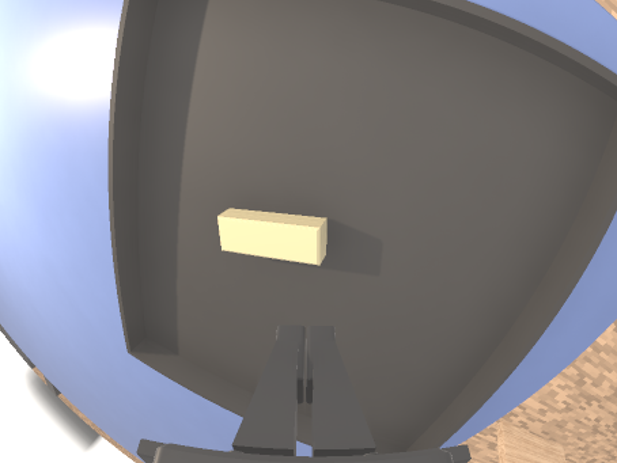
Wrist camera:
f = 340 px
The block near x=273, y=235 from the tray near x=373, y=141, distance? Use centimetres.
7.3 cm
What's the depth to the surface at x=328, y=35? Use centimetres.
14.7 cm
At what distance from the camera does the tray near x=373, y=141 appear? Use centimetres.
16.3 cm
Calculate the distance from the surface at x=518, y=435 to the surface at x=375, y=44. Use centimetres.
160.8 cm
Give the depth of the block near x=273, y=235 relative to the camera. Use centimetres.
18.2 cm
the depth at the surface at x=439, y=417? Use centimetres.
22.2 cm
